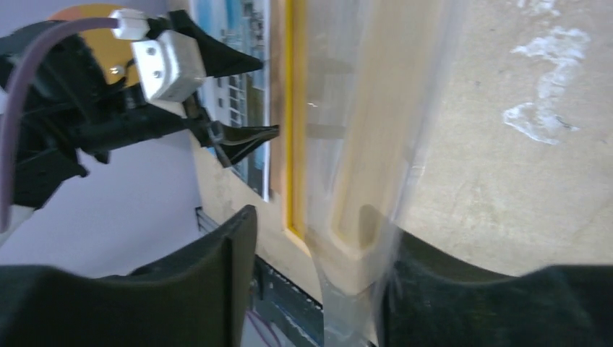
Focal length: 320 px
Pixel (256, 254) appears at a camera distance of 0.565 m.
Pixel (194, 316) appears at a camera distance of 0.069 m.
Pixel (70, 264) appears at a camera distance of 0.720 m.
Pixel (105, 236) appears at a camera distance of 0.752 m.
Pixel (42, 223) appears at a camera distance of 0.675 m.
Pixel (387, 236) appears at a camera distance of 0.101 m.
